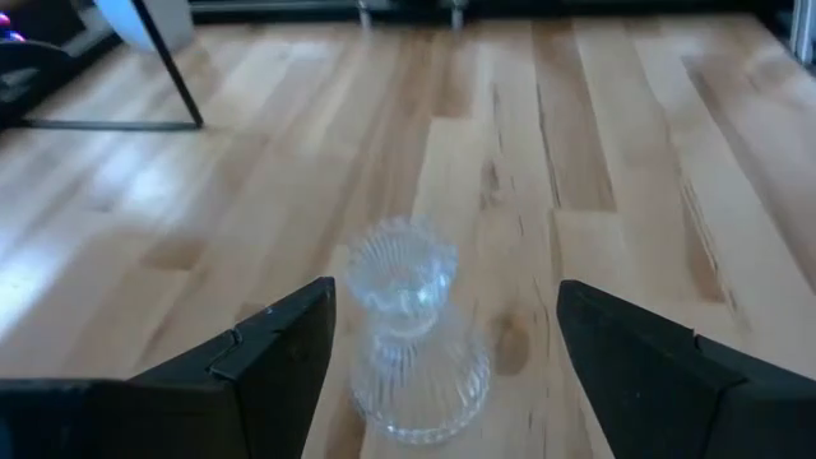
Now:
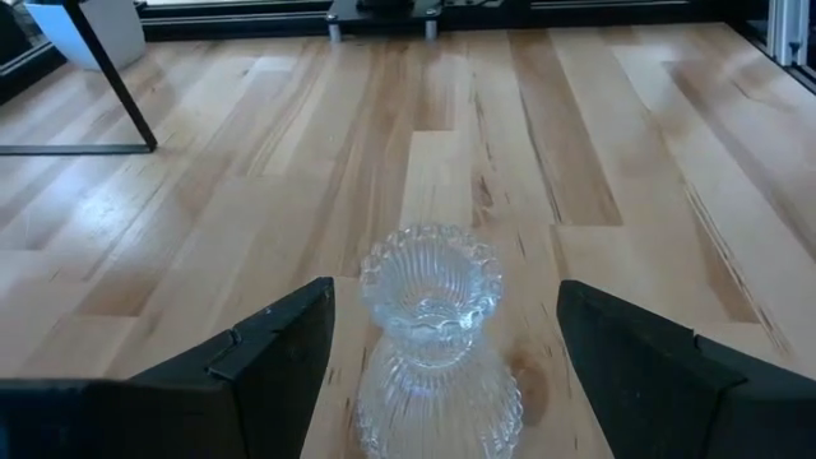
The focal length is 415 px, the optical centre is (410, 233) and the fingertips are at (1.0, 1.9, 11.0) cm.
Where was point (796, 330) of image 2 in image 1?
[760, 312]
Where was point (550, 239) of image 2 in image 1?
[547, 222]
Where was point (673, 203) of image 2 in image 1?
[668, 192]
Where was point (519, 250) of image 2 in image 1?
[519, 232]
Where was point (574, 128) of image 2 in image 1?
[583, 117]
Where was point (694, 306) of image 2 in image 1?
[670, 288]
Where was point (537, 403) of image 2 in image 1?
[519, 358]
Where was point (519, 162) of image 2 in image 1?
[528, 150]
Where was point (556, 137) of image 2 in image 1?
[565, 126]
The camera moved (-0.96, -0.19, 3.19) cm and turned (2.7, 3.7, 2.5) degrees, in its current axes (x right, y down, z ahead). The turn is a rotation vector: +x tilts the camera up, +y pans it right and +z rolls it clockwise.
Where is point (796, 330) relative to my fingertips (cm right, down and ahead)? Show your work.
Same point in image 1: (760, 312)
Lens distortion: small
Without the rotation = (760, 312) rotated by (-2.7, -3.7, -2.5) degrees = (723, 314)
Shift in x = 723 - 796 = -73 px
Pixels from centre = 723 - 410 = 313 px
Depth = (focal length * move right - pixels from centre * move ahead) / shift = (415 * (-0.96) - 313 * 3.19) / (-73) = (-398.4 - 998.47) / (-73) = -1396.87 / (-73) = 19.1 cm
Right of the camera ~ 18.0 cm
Down from the camera ~ 4.6 cm
Offset = (right, down, depth) - fingertips = (18.0, 4.6, 19.1) - (1.0, 1.9, 11.0) = (17.0, 2.7, 8.1) cm
Would the fingertips close on that exact spot? no
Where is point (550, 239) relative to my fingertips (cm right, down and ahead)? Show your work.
Same point in image 1: (547, 222)
Lens distortion: small
Without the rotation = (547, 222) rotated by (-2.7, -3.7, -2.5) degrees = (518, 236)
Shift in x = 518 - 550 = -32 px
Pixels from centre = 518 - 410 = 108 px
Depth = (focal length * move right - pixels from centre * move ahead) / shift = (415 * (-0.96) - 108 * 3.19) / (-32) = (-398.4 - 344.52) / (-32) = -742.92 / (-32) = 23.2 cm
Right of the camera = (x - centre x) * depth / focal length = (550 - 410) * 23.2 / 415 = 7.8 cm
Down from the camera = (y - centre y) * depth / focal length = (239 - 233) * 23.2 / 415 = 0.3 cm
Offset = (right, down, depth) - fingertips = (7.8, 0.3, 23.2) - (1.0, 1.9, 11.0) = (6.8, -1.6, 12.2) cm
Would the fingertips close on that exact spot? no
